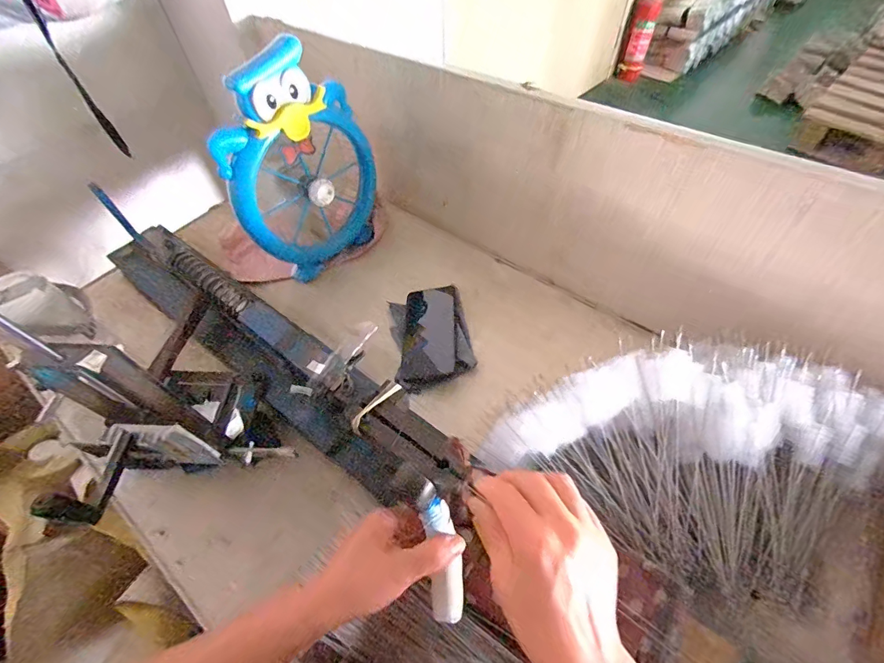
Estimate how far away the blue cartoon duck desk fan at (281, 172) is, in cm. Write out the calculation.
Edge pixels: (247, 60), (337, 256)
Physical span: about 31.5 cm
Span in the image = sqrt((337 - 247)^2 + (256 - 60)^2) = 216 px
Focal length: about 410 px
Distance = focal length * physical span / span in the image = 410 * 31.5 / 216 = 59.8 cm
